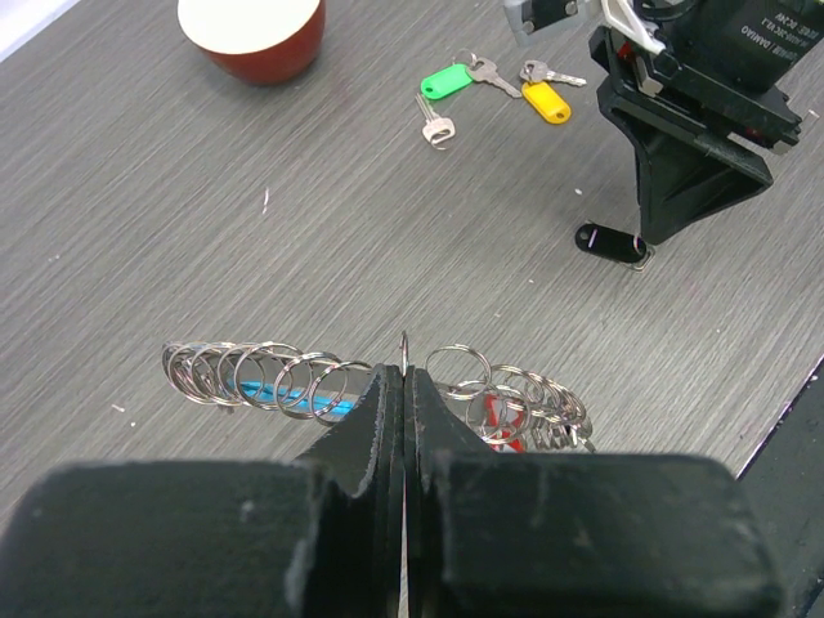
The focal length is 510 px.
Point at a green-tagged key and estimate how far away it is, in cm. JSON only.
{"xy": [453, 77], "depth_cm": 41.2}
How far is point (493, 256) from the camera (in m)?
0.362
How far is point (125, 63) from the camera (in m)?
0.463
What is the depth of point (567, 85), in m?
0.404
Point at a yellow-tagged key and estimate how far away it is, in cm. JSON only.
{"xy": [542, 97], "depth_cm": 39.9}
